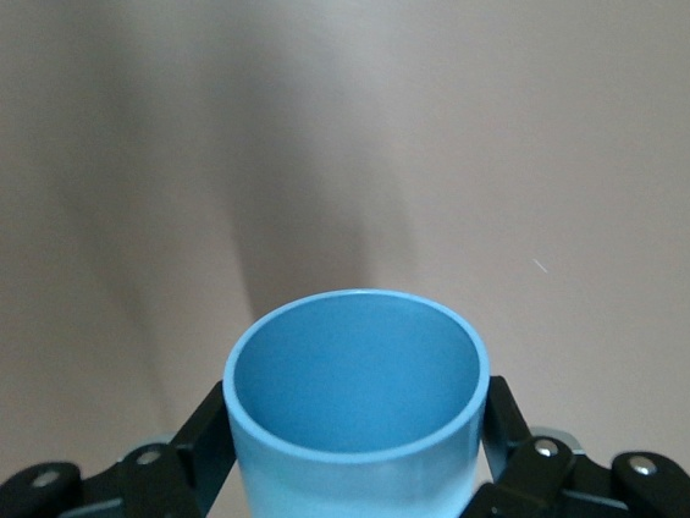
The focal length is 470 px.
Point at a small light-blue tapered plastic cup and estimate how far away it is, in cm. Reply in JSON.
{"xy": [357, 389], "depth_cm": 18.3}
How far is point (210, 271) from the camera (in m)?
0.26
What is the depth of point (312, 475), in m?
0.11
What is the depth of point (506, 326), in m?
0.27
